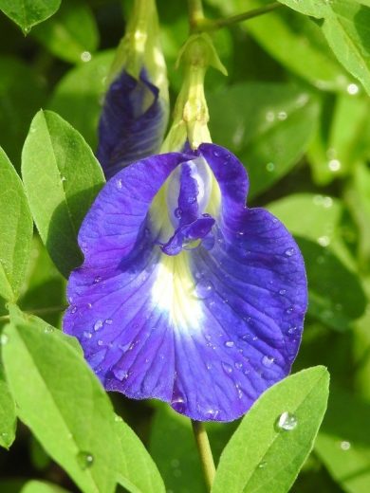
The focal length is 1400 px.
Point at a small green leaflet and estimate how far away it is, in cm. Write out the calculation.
Pixel: (60, 185)
Opposite edges: (52, 113), (67, 274)
Apparent span = √((67 − 52)² + (274 − 113)²) = 162 px
True span ≈ 2.8 cm
Depth = focal length × true span / apparent span = 1400 × 2.8 / 162 = 24.2 cm
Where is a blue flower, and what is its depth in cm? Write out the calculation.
Pixel: (187, 286)
Opposite edges: (155, 155), (219, 419)
Apparent span = √((219 − 155)² + (419 − 155)²) = 272 px
True span ≈ 4.7 cm
Depth = focal length × true span / apparent span = 1400 × 4.7 / 272 = 24.2 cm
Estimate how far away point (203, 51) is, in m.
0.26
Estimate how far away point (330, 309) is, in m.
0.31
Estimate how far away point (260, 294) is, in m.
0.24
